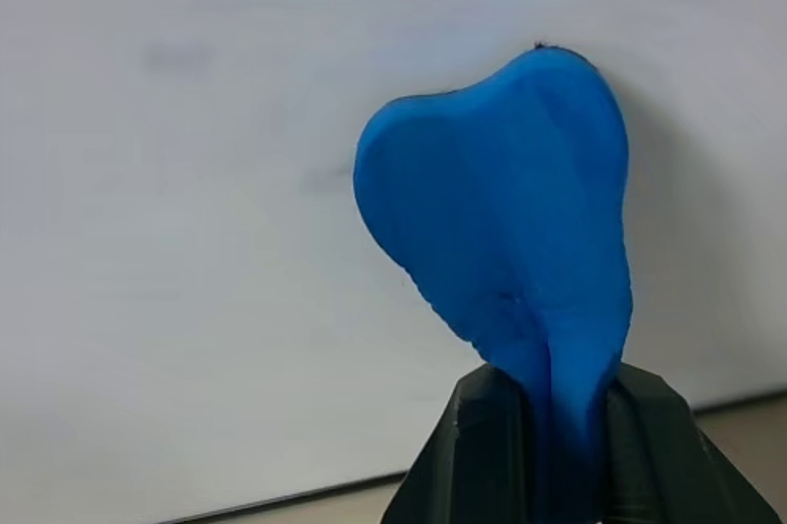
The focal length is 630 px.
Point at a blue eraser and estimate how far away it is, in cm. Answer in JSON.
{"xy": [490, 184], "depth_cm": 8.4}
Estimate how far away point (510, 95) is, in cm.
8.2
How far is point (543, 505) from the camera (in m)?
0.086
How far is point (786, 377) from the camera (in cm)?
14.0
